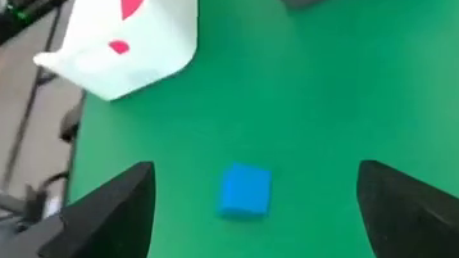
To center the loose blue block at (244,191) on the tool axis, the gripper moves 0.01 meters to the right and 0.09 meters down.
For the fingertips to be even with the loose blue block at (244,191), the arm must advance 0.13 meters.
